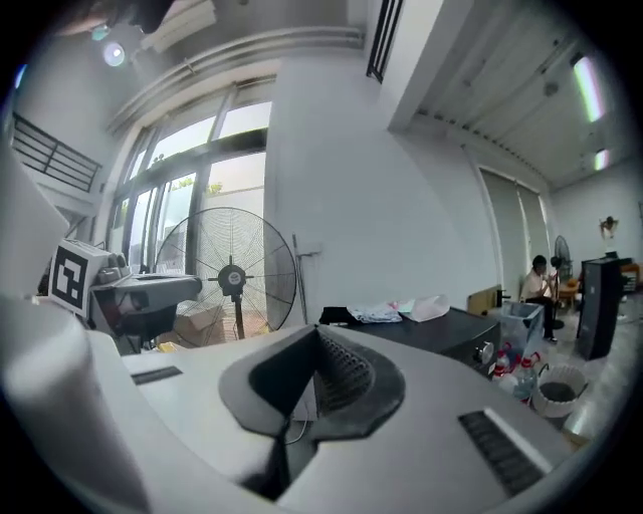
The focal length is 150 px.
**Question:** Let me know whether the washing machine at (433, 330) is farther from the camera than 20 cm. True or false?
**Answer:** true

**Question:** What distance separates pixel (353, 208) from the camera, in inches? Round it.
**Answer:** about 44 in

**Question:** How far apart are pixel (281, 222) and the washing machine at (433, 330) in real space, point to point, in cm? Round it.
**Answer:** about 107 cm

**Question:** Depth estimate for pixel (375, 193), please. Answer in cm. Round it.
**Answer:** about 113 cm

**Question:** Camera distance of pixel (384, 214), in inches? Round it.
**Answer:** about 44 in

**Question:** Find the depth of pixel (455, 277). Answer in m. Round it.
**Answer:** about 1.07 m

